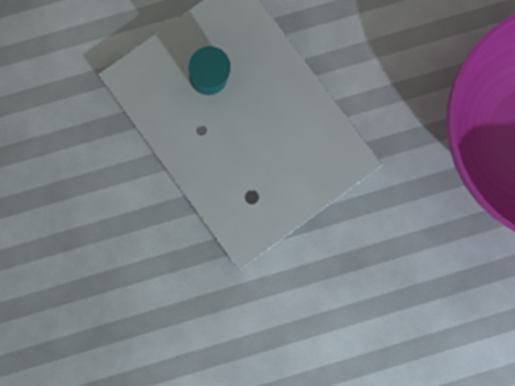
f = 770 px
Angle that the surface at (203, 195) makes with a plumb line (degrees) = 90
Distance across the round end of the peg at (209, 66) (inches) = 1
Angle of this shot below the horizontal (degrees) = 85
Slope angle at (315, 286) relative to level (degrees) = 0
